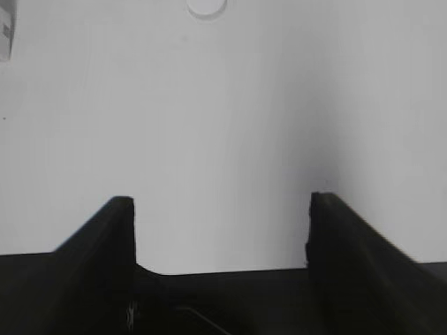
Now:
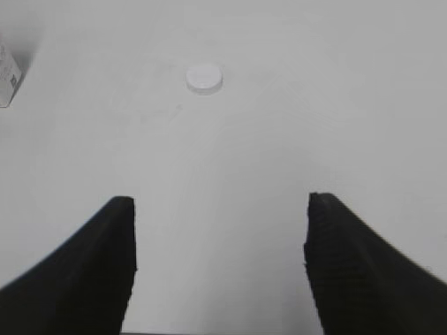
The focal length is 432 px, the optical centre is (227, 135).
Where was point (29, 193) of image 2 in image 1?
[55, 153]
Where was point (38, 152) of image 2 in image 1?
[52, 109]
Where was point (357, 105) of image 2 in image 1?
[377, 16]
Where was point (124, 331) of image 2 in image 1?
[167, 273]
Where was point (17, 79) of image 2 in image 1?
[8, 26]
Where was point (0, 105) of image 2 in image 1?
[1, 60]
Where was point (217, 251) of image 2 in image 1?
[240, 196]
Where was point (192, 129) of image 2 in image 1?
[201, 66]
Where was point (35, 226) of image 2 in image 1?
[70, 186]
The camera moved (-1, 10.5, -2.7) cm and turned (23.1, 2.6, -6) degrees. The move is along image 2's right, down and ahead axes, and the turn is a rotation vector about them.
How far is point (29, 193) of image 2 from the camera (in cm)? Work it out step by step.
In image 1: (55, 153)
Lens distortion: small
Corrected for the turn = (55, 153) rotated by (-23.1, -2.6, 6) degrees = (2, 320)
Parallax in y = 320 - 193 = 127 px
Pixels from centre = 320 - 135 = 185 px
Depth = (focal length · move down - pixels from centre · move ahead) / parallax = (432 · 10.5 - 185 · (-2.7)) / 127 = (4536 - (-499.5)) / 127 = 5035.5 / 127 = 39.6 cm
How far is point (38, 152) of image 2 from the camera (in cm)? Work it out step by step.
In image 1: (52, 109)
Lens distortion: small
Corrected for the turn = (52, 109) rotated by (-23.1, -2.6, 6) degrees = (13, 269)
Parallax in y = 269 - 152 = 117 px
Pixels from centre = 269 - 135 = 134 px
Depth = (focal length · move down - pixels from centre · move ahead) / parallax = (432 · 10.5 - 134 · (-2.7)) / 117 = (4536 - (-361.8)) / 117 = 4897.8 / 117 = 41.9 cm
